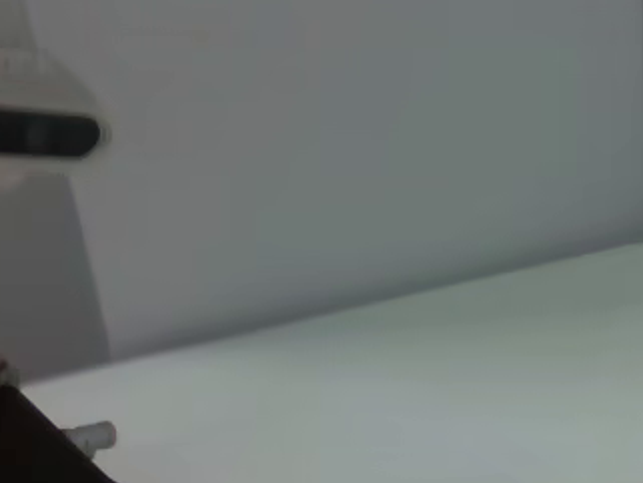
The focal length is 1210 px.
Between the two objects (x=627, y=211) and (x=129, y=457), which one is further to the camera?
(x=627, y=211)

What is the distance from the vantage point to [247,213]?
805 mm

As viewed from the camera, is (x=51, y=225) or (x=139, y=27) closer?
(x=139, y=27)

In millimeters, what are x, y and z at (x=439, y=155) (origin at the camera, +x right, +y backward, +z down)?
(80, -827, -59)

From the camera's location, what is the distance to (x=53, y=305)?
3.032ft

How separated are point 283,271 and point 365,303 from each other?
6.4cm

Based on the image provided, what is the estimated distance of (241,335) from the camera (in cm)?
80.3

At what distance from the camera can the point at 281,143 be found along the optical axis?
0.80 metres

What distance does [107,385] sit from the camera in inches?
29.78

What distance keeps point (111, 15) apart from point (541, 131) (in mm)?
299

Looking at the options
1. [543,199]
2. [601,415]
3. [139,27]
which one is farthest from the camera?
[543,199]

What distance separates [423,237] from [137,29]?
23.8 centimetres

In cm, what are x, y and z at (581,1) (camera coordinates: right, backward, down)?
(17.7, -81.7, -16.4)

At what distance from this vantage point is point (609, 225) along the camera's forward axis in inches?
34.60

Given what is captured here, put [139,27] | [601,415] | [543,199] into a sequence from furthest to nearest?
1. [543,199]
2. [139,27]
3. [601,415]

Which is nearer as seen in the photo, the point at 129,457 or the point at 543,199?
the point at 129,457

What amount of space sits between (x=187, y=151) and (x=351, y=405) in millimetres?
204

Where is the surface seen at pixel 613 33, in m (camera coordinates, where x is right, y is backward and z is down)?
(0.202, -0.831, -0.145)

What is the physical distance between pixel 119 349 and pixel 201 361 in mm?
69

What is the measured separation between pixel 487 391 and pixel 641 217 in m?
0.27

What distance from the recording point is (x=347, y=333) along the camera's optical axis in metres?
0.78

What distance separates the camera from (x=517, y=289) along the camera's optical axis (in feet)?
2.66

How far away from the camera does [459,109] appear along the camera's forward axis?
0.82 meters
